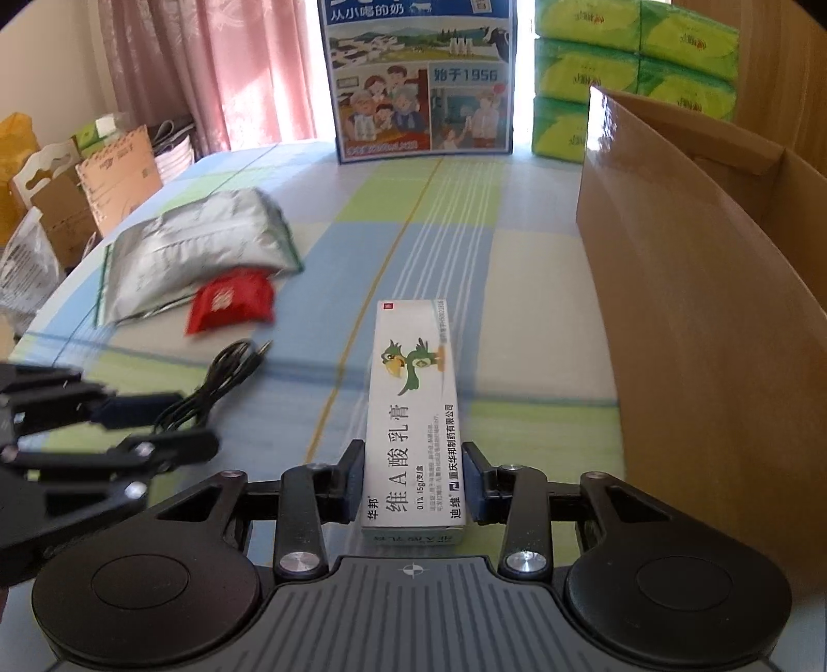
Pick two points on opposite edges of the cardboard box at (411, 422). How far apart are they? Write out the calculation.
Actual span ≈ 3.2 cm
Edges: (367, 423), (457, 421)
Span in pixels = √((457 − 367)² + (423 − 421)²) = 90 px
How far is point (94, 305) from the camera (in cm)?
28.9
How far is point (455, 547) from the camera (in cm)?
13.3
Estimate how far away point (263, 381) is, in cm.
21.6
